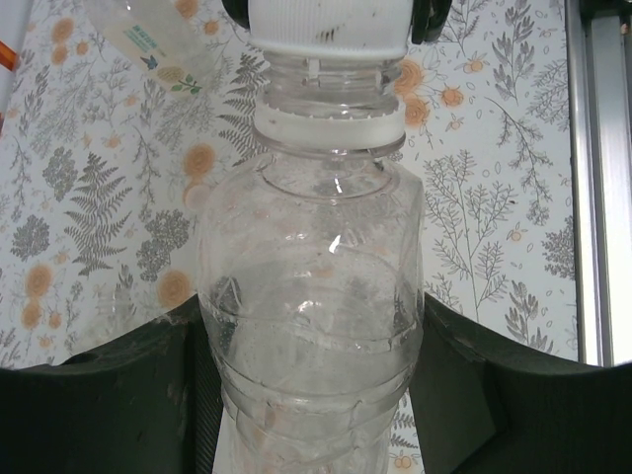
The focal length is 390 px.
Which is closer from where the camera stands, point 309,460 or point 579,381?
point 579,381

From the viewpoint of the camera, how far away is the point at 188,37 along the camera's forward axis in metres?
0.411

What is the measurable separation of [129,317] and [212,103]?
0.856 ft

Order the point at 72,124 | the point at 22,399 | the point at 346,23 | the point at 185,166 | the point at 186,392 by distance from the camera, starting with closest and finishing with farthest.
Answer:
the point at 22,399 < the point at 346,23 < the point at 186,392 < the point at 185,166 < the point at 72,124

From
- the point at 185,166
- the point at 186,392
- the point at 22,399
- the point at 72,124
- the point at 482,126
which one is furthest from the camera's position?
the point at 72,124

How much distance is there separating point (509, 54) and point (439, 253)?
0.203m

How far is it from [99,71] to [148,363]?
1.856 feet

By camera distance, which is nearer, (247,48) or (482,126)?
(482,126)

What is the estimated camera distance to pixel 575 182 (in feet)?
1.080

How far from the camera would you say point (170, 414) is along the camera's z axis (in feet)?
0.270

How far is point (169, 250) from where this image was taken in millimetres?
427

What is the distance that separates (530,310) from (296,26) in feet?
1.077

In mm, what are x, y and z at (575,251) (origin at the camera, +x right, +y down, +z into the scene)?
(219, 11, 319)

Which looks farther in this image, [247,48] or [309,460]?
[247,48]

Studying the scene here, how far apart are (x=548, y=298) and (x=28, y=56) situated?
0.729 m

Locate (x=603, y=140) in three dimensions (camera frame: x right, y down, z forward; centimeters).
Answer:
(25.1, -8.4, 32.9)

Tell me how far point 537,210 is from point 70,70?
0.602 metres

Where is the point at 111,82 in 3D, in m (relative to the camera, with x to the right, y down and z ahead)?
(-0.264, -0.204, 0.503)

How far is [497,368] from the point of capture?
0.067 meters

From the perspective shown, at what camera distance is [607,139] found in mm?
329

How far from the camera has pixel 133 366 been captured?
0.067 meters

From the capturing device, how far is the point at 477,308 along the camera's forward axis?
0.331 metres

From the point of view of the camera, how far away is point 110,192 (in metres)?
0.467
